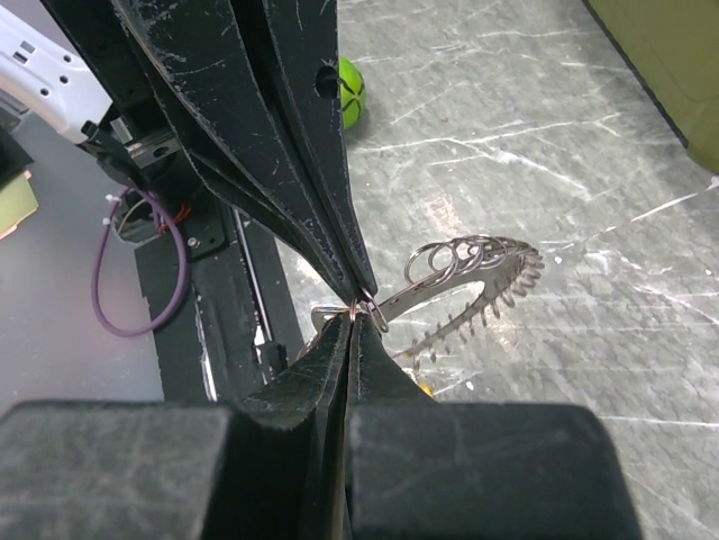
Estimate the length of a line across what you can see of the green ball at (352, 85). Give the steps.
True span ≈ 6.2 cm
Opposite edges: (351, 62), (354, 124)
Span in the image = √((354 − 351)² + (124 − 62)²) = 62 px
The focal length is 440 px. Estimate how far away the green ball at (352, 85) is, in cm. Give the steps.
Distance from the camera = focal length × true span ÷ span in the image = 440 × 6.2 ÷ 62 = 44.0 cm
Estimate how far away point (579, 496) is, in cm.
2.9
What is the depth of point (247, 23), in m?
0.11
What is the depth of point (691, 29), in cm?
34.0
